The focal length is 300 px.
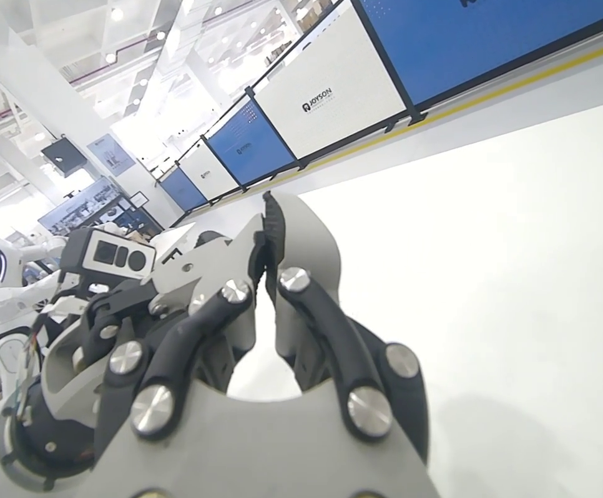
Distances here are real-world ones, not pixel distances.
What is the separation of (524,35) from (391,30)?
76.4cm

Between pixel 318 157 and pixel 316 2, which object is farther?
pixel 316 2

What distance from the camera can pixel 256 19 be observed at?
6.468 meters

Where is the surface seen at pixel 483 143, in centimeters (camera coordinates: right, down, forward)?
(24.8, -14.7, 39.9)

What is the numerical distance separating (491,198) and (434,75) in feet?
7.190

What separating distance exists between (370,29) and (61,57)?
6.689m

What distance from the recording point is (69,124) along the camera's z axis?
3.848 metres

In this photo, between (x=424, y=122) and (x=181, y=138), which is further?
(x=181, y=138)

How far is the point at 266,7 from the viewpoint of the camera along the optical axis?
256.24 inches

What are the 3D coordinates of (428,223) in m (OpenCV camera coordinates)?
(0.149, -0.033, 0.348)

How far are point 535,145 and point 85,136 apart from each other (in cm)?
545.7

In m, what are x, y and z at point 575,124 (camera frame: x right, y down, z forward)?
(0.295, -0.137, 0.324)

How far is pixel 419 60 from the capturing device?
76.88 inches

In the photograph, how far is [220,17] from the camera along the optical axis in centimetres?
614.6

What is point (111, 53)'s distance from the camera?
18.075 ft

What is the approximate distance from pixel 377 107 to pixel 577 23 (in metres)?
1.141

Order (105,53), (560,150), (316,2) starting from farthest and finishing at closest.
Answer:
(316,2) → (105,53) → (560,150)

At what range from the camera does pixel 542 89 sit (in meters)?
1.533

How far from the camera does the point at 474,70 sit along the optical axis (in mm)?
1899

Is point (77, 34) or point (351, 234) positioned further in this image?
point (77, 34)

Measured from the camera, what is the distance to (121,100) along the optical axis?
227.14 inches

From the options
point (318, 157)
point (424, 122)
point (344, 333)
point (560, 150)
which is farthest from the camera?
point (318, 157)

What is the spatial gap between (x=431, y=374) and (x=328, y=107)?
8.638 ft
